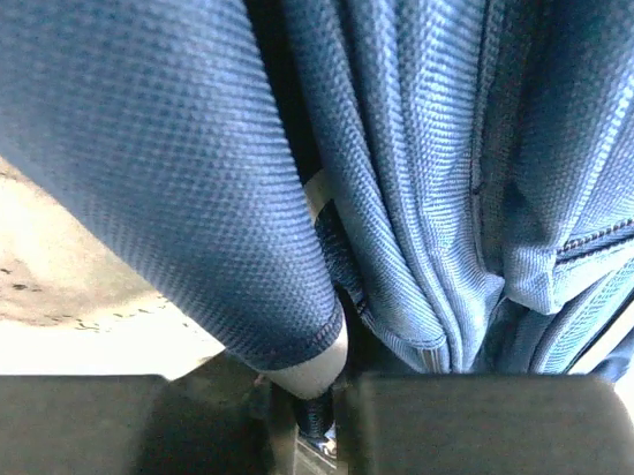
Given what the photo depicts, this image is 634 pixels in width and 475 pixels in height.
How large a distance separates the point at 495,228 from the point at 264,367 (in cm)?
5.0

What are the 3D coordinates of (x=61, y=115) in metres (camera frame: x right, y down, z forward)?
(-0.028, -0.013, 0.050)

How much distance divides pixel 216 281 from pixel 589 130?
2.27 inches

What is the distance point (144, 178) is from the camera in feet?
0.178

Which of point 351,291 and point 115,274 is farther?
point 115,274

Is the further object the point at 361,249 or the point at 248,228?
the point at 361,249

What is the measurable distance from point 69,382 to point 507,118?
6.7 cm

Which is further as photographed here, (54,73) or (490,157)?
(490,157)

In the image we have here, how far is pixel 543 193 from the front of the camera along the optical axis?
7.3 cm

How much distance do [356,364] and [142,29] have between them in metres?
0.064

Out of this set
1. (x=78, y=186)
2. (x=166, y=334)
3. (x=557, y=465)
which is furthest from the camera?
(x=166, y=334)

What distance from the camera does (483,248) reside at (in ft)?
0.293

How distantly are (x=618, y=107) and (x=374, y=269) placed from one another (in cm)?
4.6

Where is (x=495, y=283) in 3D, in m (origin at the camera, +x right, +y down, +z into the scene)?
(0.040, 0.010, 0.098)

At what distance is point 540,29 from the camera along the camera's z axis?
0.195 feet

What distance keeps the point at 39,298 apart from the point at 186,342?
54 millimetres

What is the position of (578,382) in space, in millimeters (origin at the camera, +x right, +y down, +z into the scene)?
(20, 11, 33)

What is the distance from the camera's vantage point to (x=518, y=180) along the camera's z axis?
2.98 inches

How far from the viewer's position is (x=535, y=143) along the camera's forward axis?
0.227 ft

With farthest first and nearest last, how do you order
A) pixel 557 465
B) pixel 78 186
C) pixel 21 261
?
pixel 21 261 → pixel 78 186 → pixel 557 465

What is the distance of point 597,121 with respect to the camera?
0.061 m

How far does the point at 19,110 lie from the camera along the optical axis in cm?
5.0

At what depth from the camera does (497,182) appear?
79 millimetres
